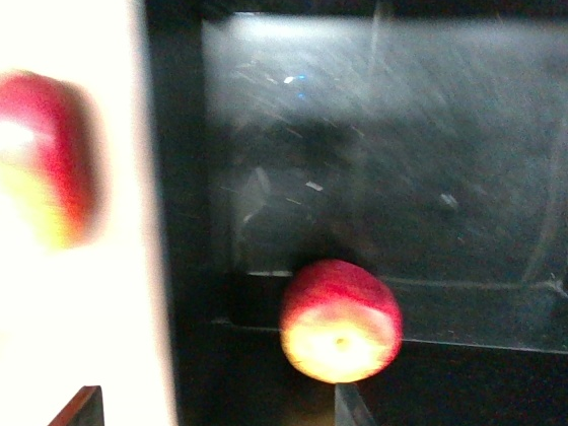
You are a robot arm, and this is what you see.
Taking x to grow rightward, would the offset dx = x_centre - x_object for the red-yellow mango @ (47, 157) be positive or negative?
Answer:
Positive.
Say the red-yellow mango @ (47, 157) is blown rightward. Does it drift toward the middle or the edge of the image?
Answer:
The middle.
